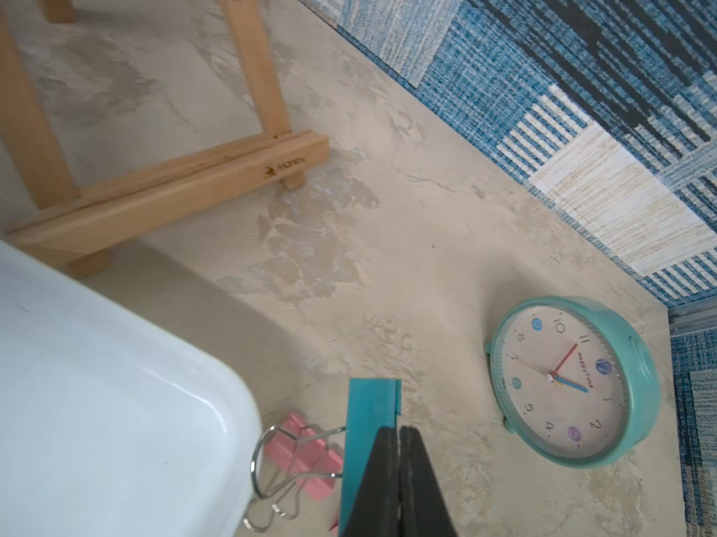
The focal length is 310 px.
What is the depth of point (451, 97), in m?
0.441
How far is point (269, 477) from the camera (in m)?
0.207
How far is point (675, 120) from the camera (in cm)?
36.5
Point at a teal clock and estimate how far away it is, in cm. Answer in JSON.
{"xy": [575, 384], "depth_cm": 23.8}
